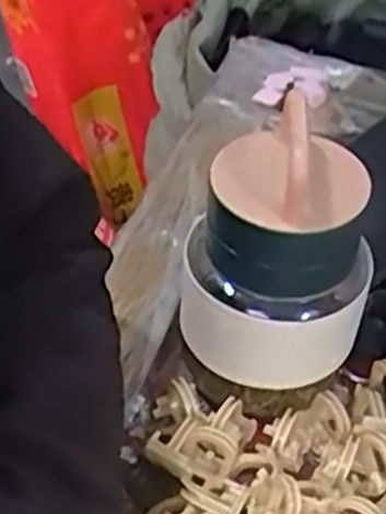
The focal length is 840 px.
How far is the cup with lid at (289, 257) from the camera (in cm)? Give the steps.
Edge pixels: (299, 88), (217, 374)
True span ~ 11.9 cm
Span in the image = sqrt((299 - 217)**2 + (374 - 88)**2) = 298 px
Depth = focal length * true span / span in the image = 840 * 11.9 / 298 = 33.5 cm
